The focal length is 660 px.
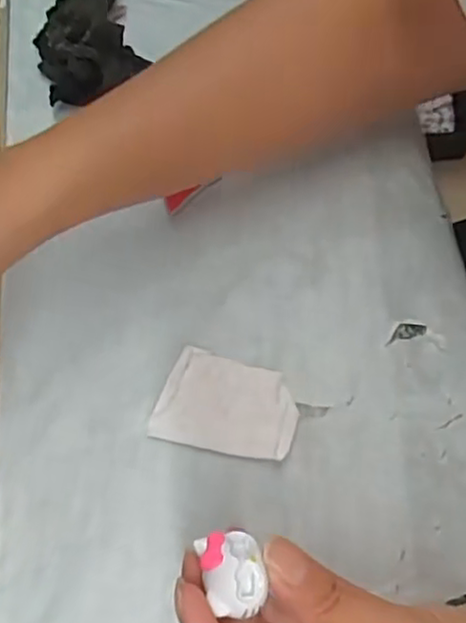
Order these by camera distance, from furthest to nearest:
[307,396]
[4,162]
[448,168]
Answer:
[448,168]
[307,396]
[4,162]

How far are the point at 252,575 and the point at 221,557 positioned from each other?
1.1 cm

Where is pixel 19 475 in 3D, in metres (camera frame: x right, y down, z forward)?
(-0.098, 0.075, 0.307)

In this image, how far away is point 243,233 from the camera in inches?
13.56

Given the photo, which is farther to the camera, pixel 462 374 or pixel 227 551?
pixel 462 374

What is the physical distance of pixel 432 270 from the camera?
34.0 centimetres

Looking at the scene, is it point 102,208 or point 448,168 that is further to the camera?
point 448,168

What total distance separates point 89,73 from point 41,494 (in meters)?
0.23

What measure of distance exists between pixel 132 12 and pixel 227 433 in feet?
0.91

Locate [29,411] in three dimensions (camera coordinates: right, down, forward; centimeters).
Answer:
(-9.7, 4.7, 31.7)

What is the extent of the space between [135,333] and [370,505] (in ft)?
0.44

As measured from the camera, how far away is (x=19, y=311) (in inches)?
12.85

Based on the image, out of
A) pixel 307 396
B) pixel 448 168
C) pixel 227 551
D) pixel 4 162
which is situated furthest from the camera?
pixel 448 168

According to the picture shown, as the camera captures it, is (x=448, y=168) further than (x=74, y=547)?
Yes

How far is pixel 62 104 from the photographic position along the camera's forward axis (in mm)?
378

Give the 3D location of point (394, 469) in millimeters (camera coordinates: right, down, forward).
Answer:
(72, 70, 301)

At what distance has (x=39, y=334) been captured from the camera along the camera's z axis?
1.067ft

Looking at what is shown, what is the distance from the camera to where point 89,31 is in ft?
1.26

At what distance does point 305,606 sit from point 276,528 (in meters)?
0.08

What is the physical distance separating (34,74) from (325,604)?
334 millimetres

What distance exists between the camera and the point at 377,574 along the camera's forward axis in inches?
11.28

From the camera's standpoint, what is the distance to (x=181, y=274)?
34.0 centimetres

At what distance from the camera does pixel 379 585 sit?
285 mm
